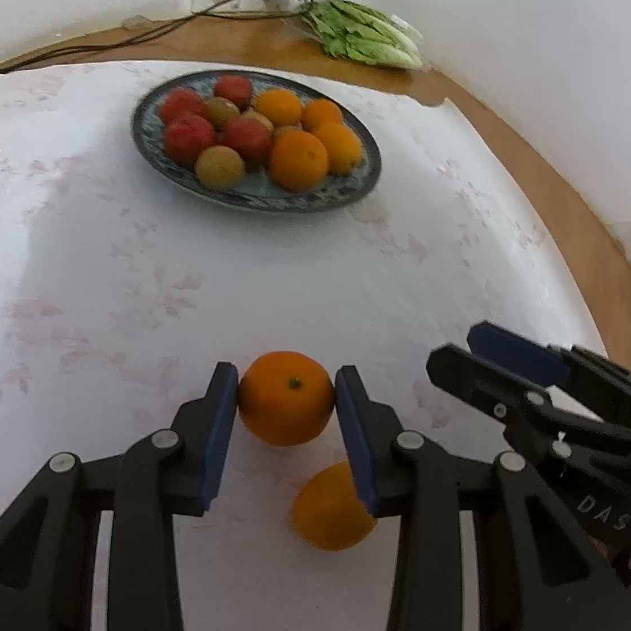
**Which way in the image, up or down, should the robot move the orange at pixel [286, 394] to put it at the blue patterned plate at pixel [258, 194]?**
up

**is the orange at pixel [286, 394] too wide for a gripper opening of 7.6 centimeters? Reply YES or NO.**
NO

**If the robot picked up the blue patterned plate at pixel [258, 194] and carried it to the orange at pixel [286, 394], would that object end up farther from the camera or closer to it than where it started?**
closer

